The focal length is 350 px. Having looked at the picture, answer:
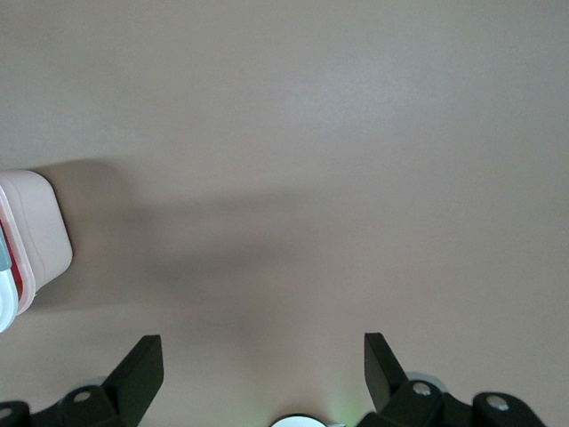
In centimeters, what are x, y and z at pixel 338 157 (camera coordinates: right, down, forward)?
(8.7, -9.6, 57.8)

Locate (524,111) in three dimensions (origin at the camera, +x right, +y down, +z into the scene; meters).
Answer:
(0.381, -0.165, 0.545)

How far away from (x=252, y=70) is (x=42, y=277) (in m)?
0.467

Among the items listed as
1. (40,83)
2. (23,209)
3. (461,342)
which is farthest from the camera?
(461,342)

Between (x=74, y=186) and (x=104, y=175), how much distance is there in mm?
62

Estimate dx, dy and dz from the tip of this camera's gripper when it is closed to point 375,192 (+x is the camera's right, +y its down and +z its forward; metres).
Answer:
(0.163, -0.098, 0.424)

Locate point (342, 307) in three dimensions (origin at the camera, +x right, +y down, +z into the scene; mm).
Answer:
(104, 171, 638)

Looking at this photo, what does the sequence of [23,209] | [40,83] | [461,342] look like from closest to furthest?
[23,209]
[40,83]
[461,342]

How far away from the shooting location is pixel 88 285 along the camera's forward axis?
65.8 centimetres

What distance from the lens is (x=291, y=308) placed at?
645mm

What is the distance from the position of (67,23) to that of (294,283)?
0.580m

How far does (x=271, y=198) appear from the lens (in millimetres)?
601

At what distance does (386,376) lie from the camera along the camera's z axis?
116 millimetres

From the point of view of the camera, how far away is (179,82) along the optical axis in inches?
22.28

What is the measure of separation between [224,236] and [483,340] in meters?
0.517

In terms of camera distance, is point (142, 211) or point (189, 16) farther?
point (142, 211)

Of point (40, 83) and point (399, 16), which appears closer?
point (399, 16)

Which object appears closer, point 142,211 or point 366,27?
point 366,27

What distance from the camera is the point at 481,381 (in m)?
0.655

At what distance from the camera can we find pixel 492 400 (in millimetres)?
97

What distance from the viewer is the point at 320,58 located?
54.5cm

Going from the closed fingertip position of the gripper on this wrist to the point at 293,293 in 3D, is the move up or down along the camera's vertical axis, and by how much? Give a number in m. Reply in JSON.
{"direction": "down", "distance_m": 0.085}

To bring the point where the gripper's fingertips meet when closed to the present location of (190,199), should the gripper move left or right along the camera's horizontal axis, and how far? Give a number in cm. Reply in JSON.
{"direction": "left", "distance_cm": 15.9}

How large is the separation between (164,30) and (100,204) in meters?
0.319

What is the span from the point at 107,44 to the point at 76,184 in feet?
0.806

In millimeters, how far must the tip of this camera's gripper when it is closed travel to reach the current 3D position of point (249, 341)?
538

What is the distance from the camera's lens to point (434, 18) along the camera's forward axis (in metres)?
0.523
